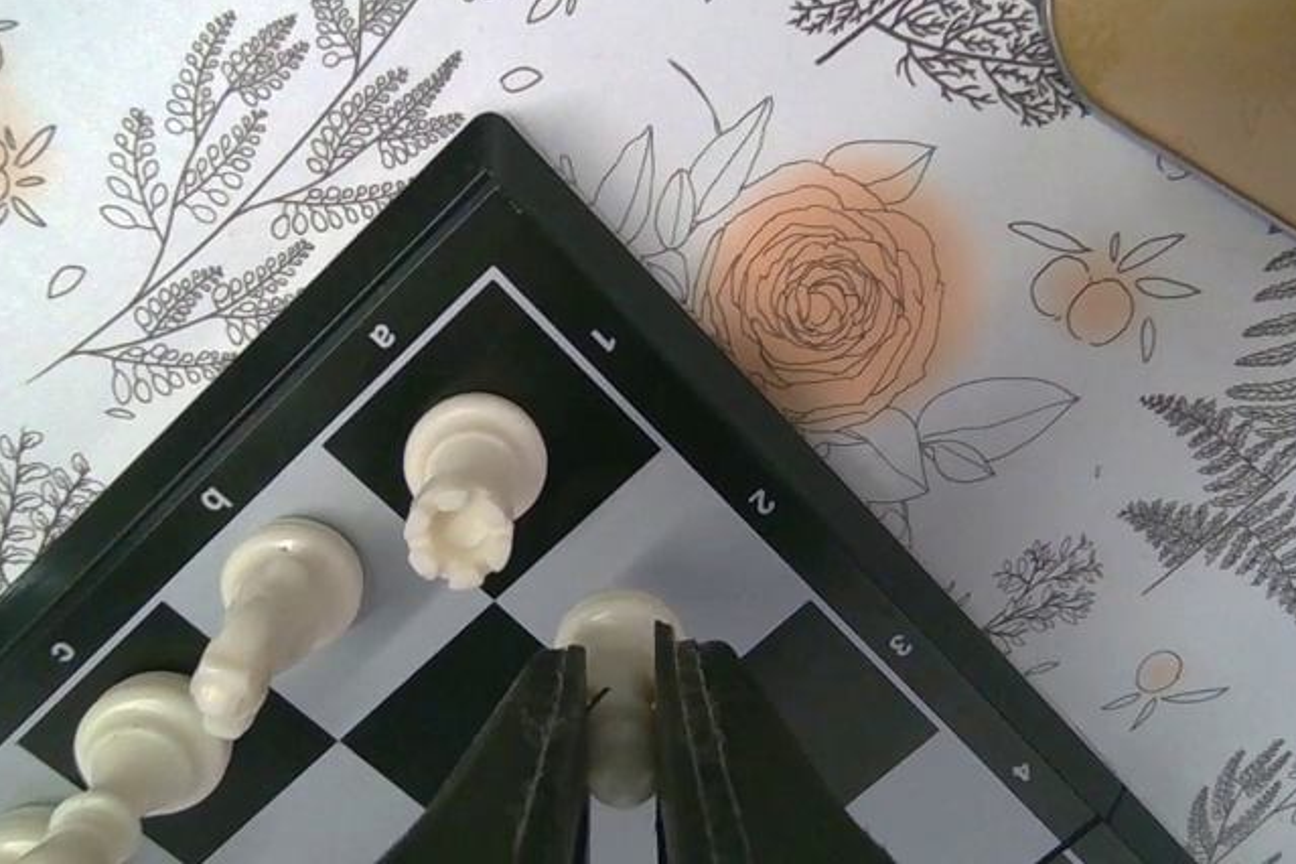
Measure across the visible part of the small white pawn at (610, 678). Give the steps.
Real size ≈ 2.4 cm
Opposite edges: (590, 793), (626, 591)
Size in the image = √((626 − 590)² + (793 − 591)²) = 205 px
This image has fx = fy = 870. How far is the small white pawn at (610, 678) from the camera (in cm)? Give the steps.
Depth = focal length × real size ÷ size in the image = 870 × 2.4 ÷ 205 = 10.2 cm
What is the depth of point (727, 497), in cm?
11.9
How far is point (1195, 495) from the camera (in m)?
0.142
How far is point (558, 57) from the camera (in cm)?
11.9
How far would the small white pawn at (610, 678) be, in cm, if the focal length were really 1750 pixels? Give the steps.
Depth = focal length × real size ÷ size in the image = 1750 × 2.4 ÷ 205 = 20.5 cm
